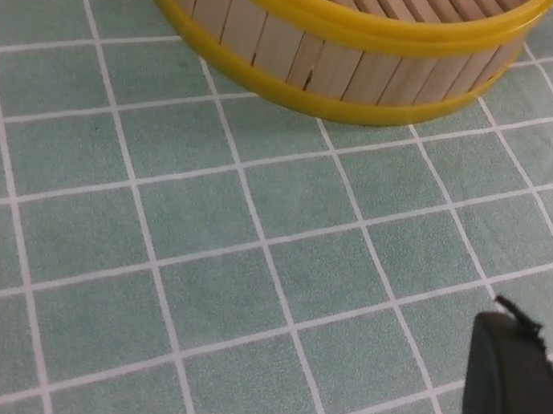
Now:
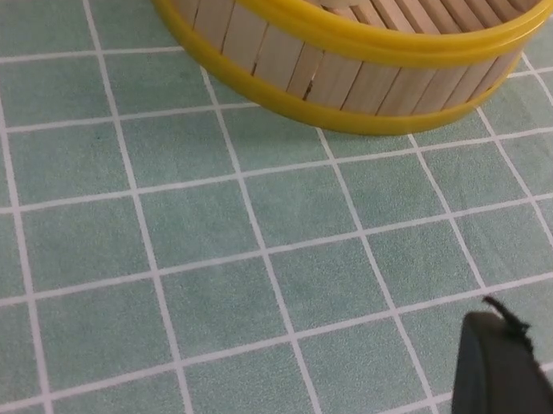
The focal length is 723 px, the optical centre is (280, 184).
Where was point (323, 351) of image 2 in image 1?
[322, 342]
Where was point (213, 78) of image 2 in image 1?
[211, 68]
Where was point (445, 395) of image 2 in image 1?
[446, 386]
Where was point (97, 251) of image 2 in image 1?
[95, 242]
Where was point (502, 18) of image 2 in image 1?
[503, 6]
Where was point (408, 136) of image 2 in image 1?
[409, 127]
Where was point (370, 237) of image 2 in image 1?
[370, 228]
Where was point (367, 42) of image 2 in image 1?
[368, 31]
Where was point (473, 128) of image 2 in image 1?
[475, 118]
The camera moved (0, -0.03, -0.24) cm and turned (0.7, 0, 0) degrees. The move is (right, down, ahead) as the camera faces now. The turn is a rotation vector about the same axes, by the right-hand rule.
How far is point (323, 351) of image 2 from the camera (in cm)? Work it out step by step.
In image 1: (322, 342)
Lens distortion: small
Without the rotation = (322, 342) rotated by (-0.7, 0, 0) degrees = (322, 351)
Disparity in x = 322 - 323 = -1 px, too small to triangulate
Estimated depth: about 29.5 cm
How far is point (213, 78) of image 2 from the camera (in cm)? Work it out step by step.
In image 1: (211, 68)
Lens distortion: small
Without the rotation = (211, 68) rotated by (-0.7, 0, 0) degrees = (211, 77)
Disparity in x = 211 - 213 = -2 px, too small to triangulate
Estimated depth: about 35.5 cm
